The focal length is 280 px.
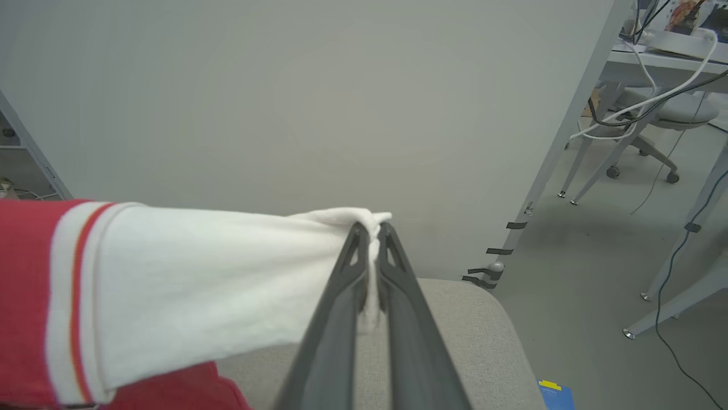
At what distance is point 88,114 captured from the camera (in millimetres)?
581

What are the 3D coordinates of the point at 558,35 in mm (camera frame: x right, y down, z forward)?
(321, -277, 444)

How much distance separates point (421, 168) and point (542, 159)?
0.819 feet

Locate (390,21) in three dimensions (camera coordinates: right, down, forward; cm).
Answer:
(4.4, -29.9, 45.2)

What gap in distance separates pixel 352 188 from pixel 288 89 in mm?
249

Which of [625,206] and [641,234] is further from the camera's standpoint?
[625,206]

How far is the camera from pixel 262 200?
691 millimetres

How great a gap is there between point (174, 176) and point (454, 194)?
0.67m

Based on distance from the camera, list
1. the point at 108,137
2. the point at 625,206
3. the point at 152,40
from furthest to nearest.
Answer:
the point at 625,206 → the point at 108,137 → the point at 152,40

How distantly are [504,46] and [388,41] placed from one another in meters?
0.20

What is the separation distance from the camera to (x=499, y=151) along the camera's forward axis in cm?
57.2

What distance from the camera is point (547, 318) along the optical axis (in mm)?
1032

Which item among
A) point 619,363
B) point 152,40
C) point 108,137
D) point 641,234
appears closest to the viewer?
point 152,40

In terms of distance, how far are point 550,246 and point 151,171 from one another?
5.155ft

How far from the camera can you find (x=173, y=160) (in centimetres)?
64.0

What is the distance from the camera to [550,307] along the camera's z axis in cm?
106.6

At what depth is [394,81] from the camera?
19.93 inches

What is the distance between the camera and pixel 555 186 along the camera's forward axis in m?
1.68

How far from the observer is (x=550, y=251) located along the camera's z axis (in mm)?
1283

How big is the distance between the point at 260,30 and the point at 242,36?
36mm

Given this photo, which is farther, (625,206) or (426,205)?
(625,206)

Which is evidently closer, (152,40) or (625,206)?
(152,40)

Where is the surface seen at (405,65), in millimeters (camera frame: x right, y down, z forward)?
(75, -245, 489)
